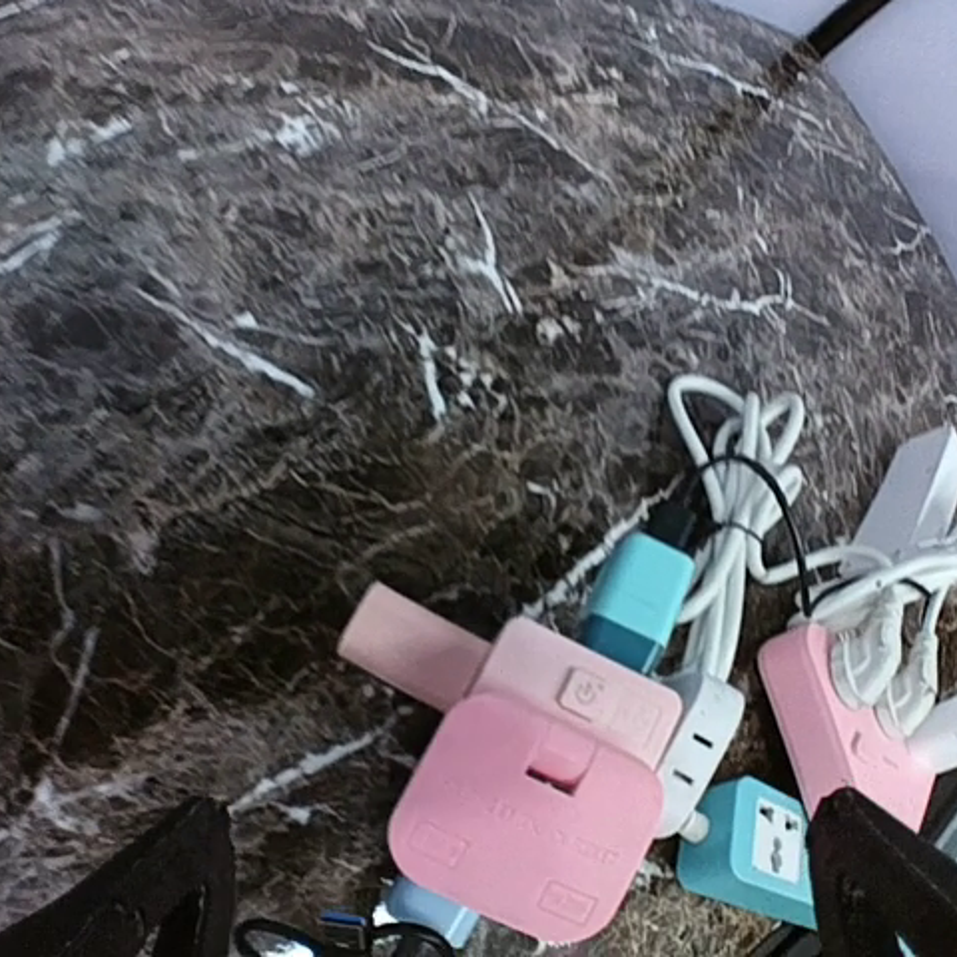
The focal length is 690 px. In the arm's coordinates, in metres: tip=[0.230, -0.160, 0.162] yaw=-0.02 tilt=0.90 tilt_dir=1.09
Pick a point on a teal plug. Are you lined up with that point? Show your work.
Teal plug: at (746, 866)
Going straight down, the gripper lands at: (317, 772)
Error right in the image ≈ 0.164 m
Error up in the image ≈ -0.047 m
Image right, in the arm's axes = (cos(yaw), sin(yaw)) = (cos(-0.02), sin(-0.02)) = (1.000, -0.020)
Image up, in the arm's axes = (-sin(yaw), cos(yaw)) = (0.020, 1.000)
Move = error right · image right + error up · image up = 0.164 · (1.000, -0.020) + (-0.047) · (0.020, 1.000) = (0.163, -0.050) m
Goal = tip + move = (0.230, -0.160) + (0.163, -0.050) = (0.393, -0.210) m
Length of the move = √(0.163² + (-0.050)²) = 0.170 m
Lined up (within 0.02 m)? 0.170 ≥ 0.02, so no
